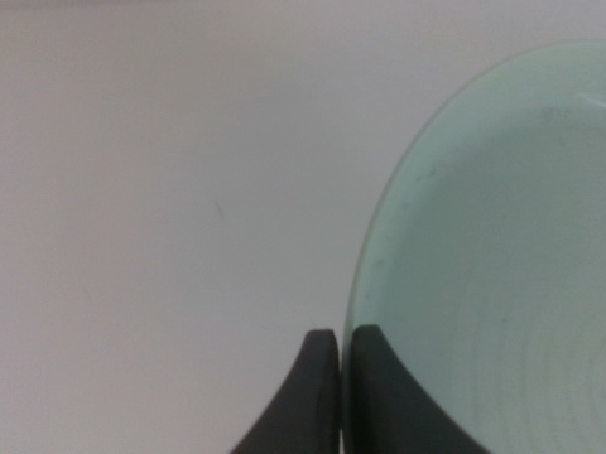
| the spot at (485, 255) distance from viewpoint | 155 mm |
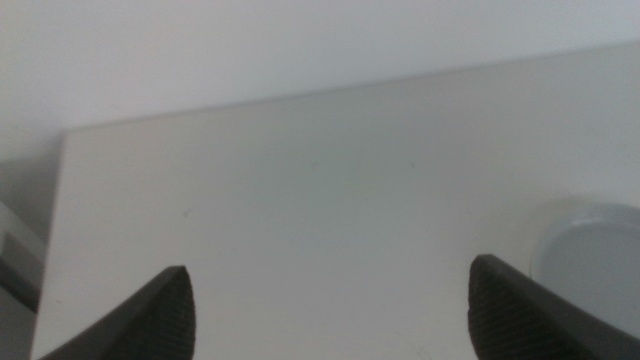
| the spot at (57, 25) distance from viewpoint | 486 mm |
